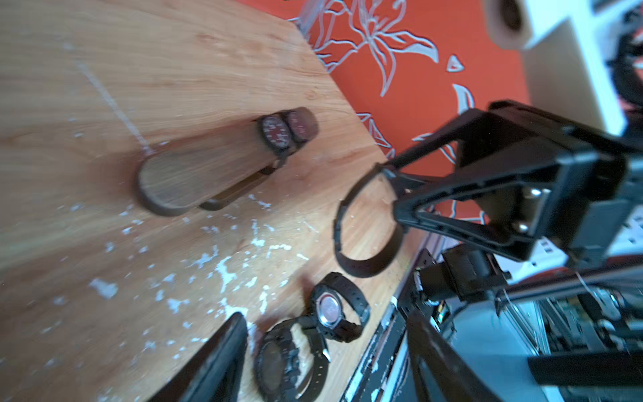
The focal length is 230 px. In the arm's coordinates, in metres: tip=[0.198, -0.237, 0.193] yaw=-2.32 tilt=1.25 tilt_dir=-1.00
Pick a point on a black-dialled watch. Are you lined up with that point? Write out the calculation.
Black-dialled watch: at (336, 285)
Going straight down, the gripper lands at: (210, 362)
Gap right in the image ≈ 0.102 m
Gap up in the image ≈ 0.068 m
Image right, in the arm's axes = (cos(yaw), sin(yaw)) = (cos(-2.32), sin(-2.32)) = (-0.681, -0.732)
Image up, in the arm's axes = (-sin(yaw), cos(yaw)) = (0.732, -0.681)
Move = gap right × image right + gap up × image up = 0.102 × (-0.681, -0.732) + 0.068 × (0.732, -0.681) = (-0.020, -0.121) m
New position = tip + move = (0.198, -0.237) + (-0.020, -0.121) = (0.178, -0.358) m
Length of the move = √((-0.020)² + (-0.121)²) = 0.123 m
Lined up (within 0.02 m)? 0.123 ≥ 0.02, so no
